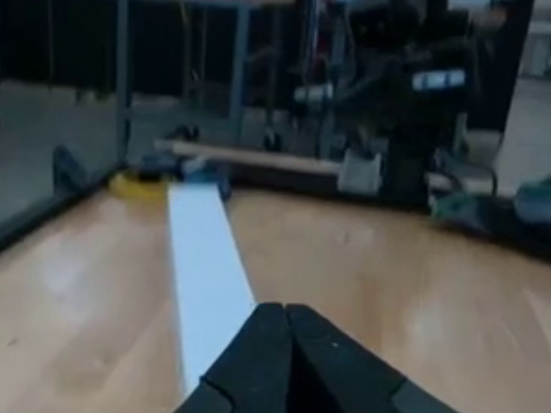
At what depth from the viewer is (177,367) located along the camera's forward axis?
40.0 cm

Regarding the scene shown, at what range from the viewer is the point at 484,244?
26.42 inches

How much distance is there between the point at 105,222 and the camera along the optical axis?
2.067 ft

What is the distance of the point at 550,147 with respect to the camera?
159.82 inches

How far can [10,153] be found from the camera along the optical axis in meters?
3.328

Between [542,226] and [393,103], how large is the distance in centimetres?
22.3

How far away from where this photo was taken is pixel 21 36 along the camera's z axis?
15.356 feet

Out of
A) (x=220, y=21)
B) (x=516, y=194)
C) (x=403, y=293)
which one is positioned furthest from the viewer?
(x=220, y=21)

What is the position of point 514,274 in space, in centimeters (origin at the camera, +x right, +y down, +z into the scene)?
(23.4, 6.7, 60.7)

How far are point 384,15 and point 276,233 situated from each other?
24.2 centimetres

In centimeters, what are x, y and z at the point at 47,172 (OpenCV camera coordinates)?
(-118.5, -17.8, 306.3)

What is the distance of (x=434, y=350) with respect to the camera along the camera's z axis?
0.455 m

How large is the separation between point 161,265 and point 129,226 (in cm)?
9.9

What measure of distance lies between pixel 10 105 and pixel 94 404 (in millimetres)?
4625

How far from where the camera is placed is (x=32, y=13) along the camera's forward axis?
461.4cm

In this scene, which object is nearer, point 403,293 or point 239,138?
point 403,293

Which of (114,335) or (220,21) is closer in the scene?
(114,335)

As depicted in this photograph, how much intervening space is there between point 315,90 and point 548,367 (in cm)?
33.7

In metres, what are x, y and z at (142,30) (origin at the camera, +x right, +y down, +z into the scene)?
(-0.807, -1.060, 3.626)

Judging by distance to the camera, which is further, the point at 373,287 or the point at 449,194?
the point at 449,194

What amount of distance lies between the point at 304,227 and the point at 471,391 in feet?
0.971

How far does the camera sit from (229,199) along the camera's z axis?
73.7 centimetres

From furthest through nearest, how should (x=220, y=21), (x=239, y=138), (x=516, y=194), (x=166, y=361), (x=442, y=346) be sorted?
(x=220, y=21) > (x=239, y=138) > (x=516, y=194) > (x=442, y=346) > (x=166, y=361)
